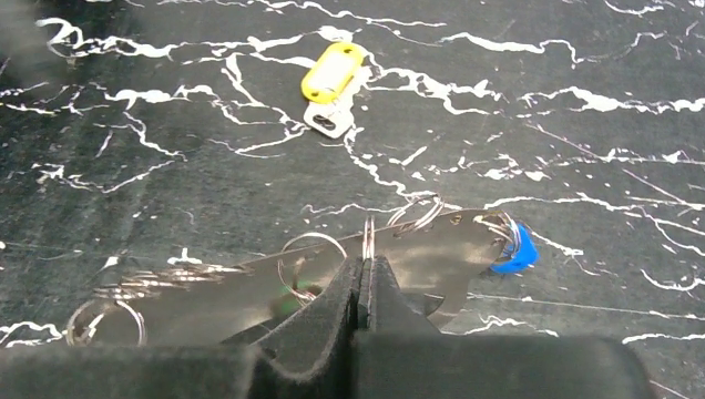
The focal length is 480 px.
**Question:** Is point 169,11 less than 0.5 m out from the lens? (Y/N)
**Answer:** Y

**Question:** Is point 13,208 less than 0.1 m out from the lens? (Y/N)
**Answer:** N

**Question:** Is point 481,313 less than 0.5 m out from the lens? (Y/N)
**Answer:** Y

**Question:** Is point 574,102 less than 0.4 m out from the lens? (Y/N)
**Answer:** Y

